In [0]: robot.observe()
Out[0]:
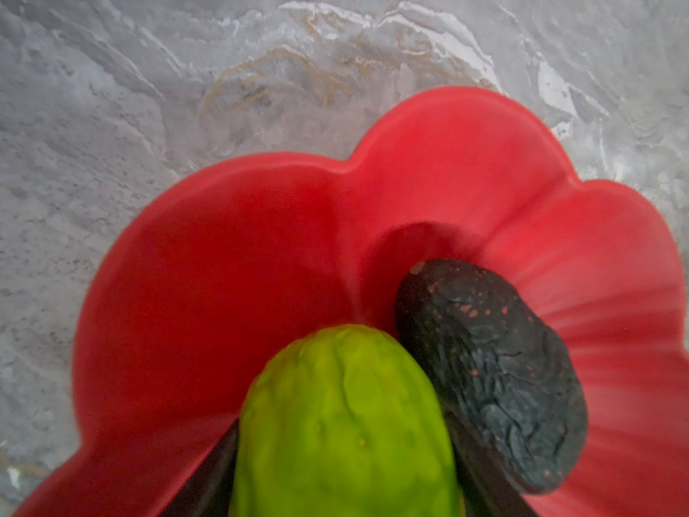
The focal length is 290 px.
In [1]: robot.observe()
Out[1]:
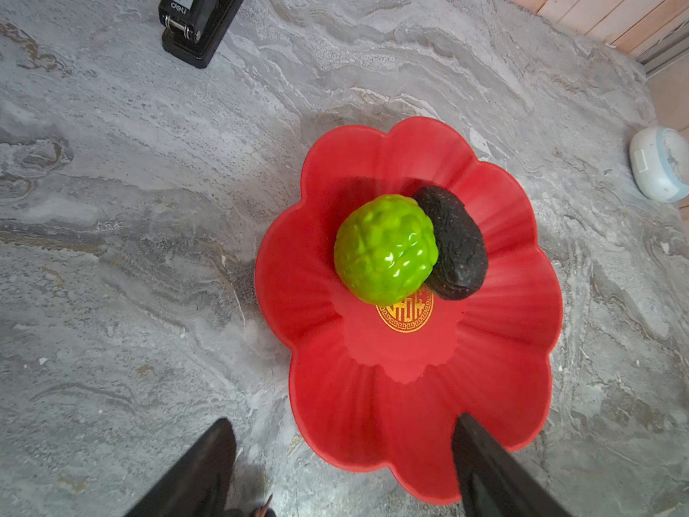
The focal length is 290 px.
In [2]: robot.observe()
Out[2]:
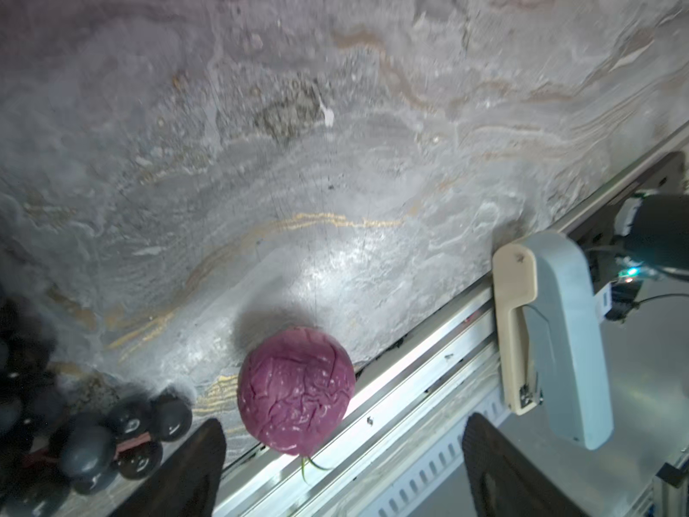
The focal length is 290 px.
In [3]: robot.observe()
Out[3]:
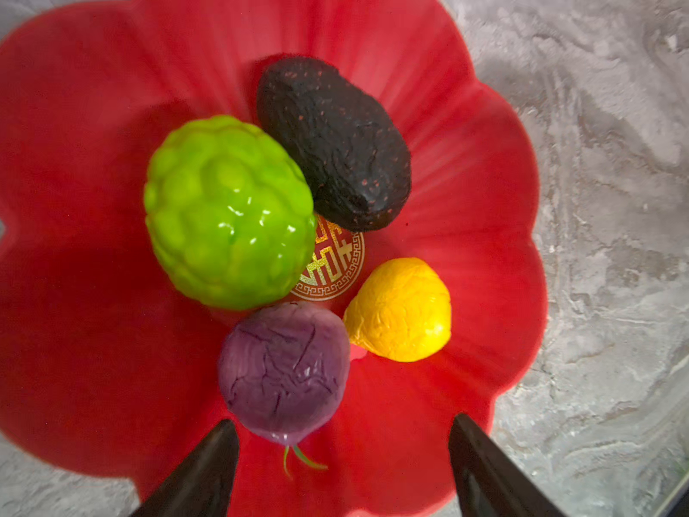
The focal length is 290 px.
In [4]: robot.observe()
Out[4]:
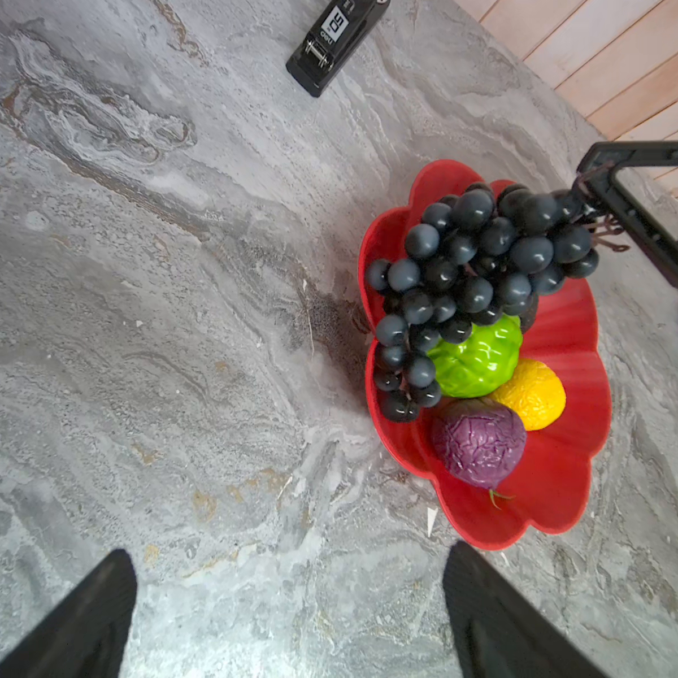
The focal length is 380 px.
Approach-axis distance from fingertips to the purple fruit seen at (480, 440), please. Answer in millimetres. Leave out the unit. 120
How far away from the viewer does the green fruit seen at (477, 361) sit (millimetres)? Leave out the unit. 238
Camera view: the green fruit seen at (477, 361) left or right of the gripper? right
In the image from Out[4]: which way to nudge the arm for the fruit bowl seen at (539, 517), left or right right
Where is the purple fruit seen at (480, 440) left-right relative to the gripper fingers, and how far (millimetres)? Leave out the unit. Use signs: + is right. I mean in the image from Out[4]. 118
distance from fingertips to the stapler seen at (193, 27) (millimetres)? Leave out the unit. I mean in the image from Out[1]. 254
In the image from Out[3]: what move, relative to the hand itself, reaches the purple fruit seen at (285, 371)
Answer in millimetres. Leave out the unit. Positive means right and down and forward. [-21, -3, 22]
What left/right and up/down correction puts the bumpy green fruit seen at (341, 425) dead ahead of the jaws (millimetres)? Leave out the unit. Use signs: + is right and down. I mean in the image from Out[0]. [0, -29]
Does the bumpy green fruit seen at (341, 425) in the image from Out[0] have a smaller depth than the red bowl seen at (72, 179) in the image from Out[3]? Yes.
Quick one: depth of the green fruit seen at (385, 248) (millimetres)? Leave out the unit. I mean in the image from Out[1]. 179
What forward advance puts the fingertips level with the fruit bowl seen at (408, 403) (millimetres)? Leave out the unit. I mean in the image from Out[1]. 97
